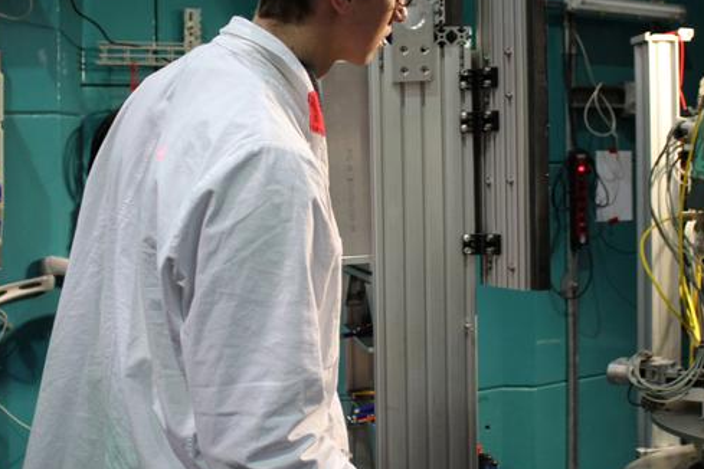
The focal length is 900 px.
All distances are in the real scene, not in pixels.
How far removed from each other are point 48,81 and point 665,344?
209 cm

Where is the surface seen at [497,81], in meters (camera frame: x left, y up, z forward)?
(-0.35, 0.37, 2.14)

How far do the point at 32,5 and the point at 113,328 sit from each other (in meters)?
2.11

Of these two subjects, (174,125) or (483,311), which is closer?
(174,125)

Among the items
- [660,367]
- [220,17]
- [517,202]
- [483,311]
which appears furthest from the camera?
[483,311]

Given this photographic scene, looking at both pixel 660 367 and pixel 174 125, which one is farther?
pixel 660 367

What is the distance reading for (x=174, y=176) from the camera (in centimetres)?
94

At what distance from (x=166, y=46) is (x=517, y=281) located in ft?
5.03

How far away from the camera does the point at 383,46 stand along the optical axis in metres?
2.15

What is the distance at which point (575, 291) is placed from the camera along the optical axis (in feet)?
12.5

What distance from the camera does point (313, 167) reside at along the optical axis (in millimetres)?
954

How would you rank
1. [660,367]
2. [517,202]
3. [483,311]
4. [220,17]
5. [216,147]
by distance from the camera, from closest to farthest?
[216,147]
[517,202]
[660,367]
[220,17]
[483,311]

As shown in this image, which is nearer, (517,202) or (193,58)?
(193,58)

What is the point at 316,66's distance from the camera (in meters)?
1.15

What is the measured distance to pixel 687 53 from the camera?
402 cm

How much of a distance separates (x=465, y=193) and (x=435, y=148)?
0.13 meters

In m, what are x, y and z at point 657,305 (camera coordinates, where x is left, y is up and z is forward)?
(-0.92, -0.21, 2.71)

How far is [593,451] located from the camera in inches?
153

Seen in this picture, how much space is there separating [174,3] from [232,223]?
7.63ft

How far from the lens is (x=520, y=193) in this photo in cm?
210

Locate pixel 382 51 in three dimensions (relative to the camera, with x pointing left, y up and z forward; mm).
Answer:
(-73, 441, 2148)

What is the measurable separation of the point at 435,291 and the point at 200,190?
4.36 ft

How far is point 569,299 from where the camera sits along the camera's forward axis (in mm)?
3808
